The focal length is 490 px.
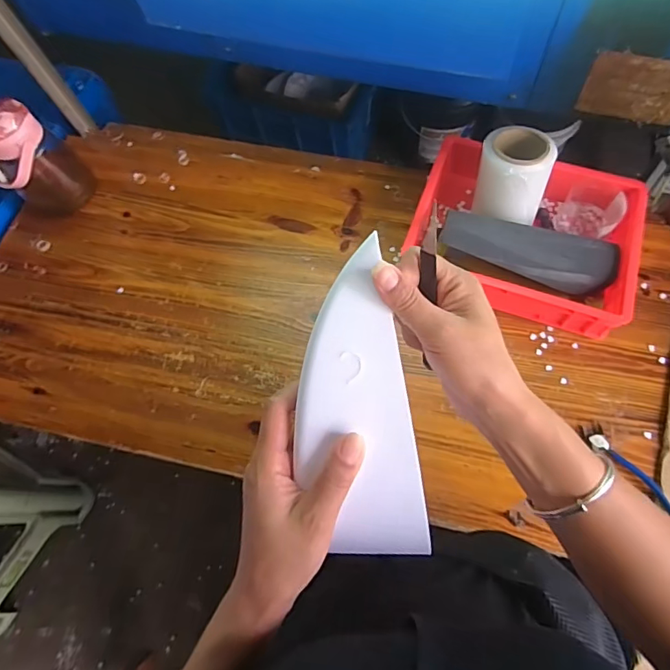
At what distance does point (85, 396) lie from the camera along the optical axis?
2.615 feet

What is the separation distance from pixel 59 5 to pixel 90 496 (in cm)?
125.2

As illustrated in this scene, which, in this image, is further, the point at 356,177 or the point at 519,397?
the point at 356,177

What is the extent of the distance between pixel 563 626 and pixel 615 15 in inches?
31.47

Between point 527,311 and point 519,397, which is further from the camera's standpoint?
point 527,311

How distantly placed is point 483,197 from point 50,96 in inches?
31.69

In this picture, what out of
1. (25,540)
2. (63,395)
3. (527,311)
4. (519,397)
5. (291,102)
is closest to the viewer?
(519,397)

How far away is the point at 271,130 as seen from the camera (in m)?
1.586

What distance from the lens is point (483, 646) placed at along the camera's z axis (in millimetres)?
290

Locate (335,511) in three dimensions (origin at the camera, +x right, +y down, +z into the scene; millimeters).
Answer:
(3, 104, 314)

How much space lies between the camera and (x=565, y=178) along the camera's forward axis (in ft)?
2.395

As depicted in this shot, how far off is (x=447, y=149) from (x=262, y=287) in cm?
39.5

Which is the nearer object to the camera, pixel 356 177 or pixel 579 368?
pixel 579 368

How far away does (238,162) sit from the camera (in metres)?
0.924

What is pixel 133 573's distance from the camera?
1.422 m

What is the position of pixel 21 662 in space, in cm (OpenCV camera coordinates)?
(-76.3, 79.0, 138.6)

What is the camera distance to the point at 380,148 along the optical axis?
5.948ft

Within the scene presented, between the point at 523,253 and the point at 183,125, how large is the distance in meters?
1.241

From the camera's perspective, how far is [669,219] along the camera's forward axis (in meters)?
0.783

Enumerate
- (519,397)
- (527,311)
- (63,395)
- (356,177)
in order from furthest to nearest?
1. (356,177)
2. (63,395)
3. (527,311)
4. (519,397)

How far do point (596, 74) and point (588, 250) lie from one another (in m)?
0.331

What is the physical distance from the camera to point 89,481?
150.1 cm

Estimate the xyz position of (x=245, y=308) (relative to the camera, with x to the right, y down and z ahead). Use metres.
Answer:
(-0.144, -0.052, 0.828)
